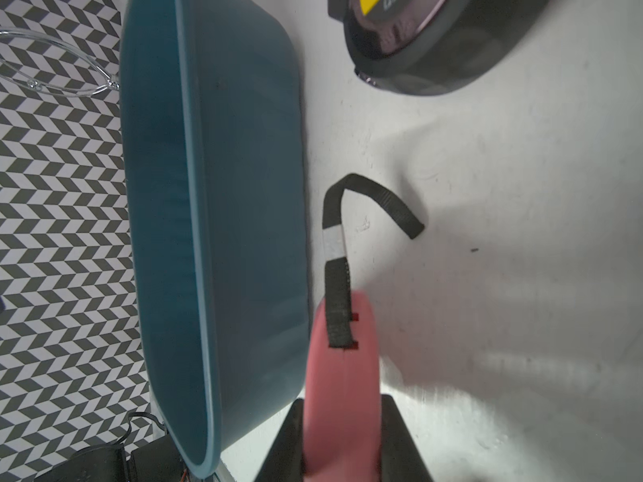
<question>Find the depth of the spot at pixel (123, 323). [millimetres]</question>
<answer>554 millimetres</answer>
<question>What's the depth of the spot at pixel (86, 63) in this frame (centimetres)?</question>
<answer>49.5 centimetres</answer>
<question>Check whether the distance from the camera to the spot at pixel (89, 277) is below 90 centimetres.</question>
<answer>yes</answer>
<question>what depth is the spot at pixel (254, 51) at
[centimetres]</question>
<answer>11.5 centimetres</answer>
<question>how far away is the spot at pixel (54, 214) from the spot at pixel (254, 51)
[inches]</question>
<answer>22.8 inches</answer>
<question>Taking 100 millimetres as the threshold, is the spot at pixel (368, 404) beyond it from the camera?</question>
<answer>no</answer>
